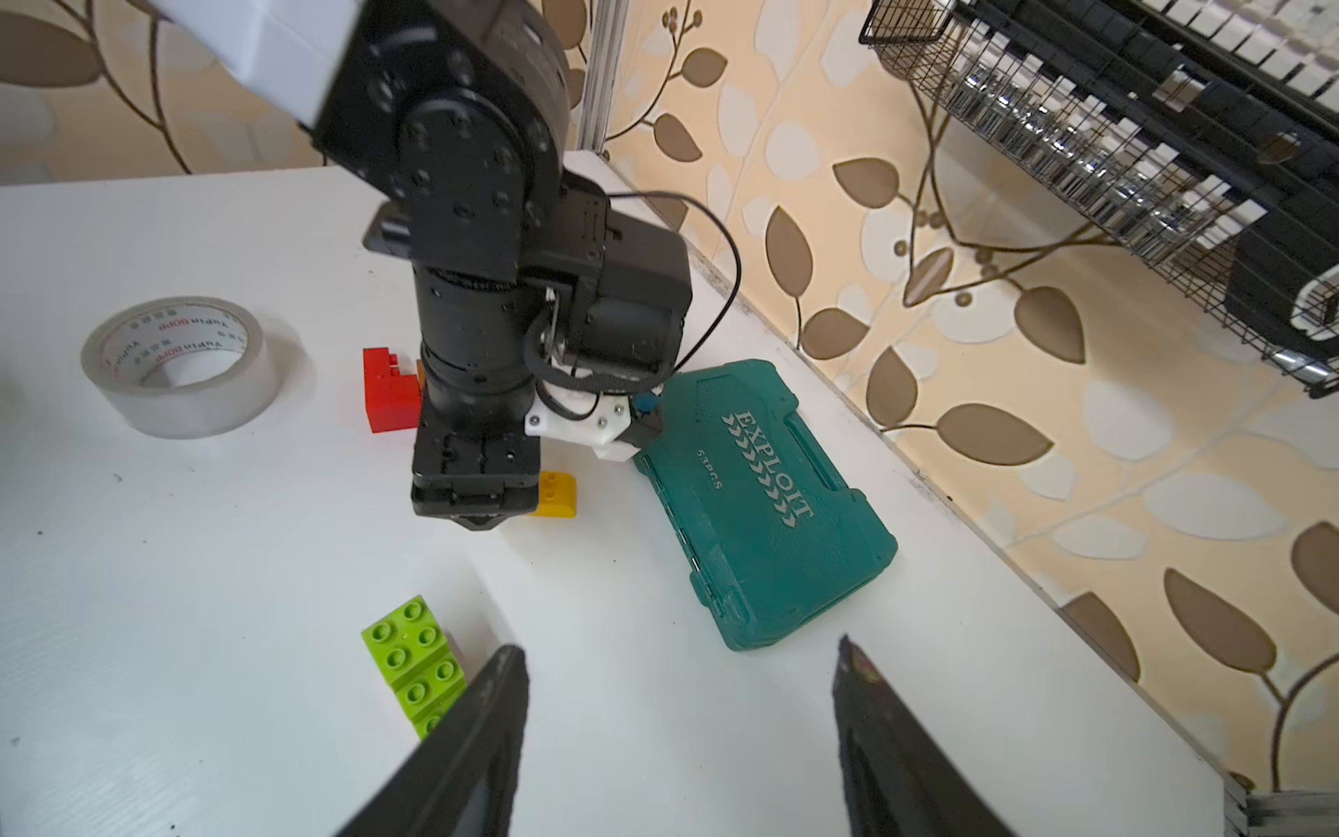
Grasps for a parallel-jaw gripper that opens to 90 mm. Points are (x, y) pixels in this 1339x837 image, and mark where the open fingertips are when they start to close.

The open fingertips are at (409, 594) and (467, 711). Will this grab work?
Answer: Yes

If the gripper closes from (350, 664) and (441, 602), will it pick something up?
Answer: Yes

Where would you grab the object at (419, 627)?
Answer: [[366, 700], [460, 631]]

